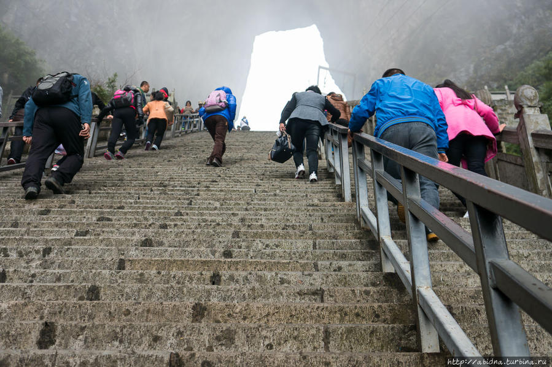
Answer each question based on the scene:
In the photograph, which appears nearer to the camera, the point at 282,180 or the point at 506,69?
the point at 282,180

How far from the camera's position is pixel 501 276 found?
0.98 meters

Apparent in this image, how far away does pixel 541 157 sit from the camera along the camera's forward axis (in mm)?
4246

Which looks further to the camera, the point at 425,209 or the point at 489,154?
the point at 489,154

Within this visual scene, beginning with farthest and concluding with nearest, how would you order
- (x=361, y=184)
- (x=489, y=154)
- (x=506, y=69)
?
1. (x=506, y=69)
2. (x=489, y=154)
3. (x=361, y=184)

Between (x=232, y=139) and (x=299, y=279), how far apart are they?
10977mm

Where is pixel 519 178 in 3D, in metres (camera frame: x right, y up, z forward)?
(3.20, 0.07, 4.88)

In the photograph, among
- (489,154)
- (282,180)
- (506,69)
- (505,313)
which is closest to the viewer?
(505,313)

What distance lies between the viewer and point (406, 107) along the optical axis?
304cm

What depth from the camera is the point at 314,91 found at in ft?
18.6

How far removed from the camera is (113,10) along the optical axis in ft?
172

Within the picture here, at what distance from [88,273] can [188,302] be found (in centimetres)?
79

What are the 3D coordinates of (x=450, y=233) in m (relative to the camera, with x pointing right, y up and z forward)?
(0.63, -0.18, 1.33)

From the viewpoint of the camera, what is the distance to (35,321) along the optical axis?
165cm

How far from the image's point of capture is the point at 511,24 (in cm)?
5091

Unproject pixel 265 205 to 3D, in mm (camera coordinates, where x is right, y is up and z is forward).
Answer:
(-112, -233, 3955)

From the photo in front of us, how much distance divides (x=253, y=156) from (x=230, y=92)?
204 cm

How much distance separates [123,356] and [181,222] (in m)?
1.84

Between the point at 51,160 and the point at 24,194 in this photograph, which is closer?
the point at 24,194

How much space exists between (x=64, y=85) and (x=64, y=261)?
2.49m

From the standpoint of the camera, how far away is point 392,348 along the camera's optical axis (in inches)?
62.7

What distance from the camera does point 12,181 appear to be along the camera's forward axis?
4.98 metres

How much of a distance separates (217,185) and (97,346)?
3525 millimetres
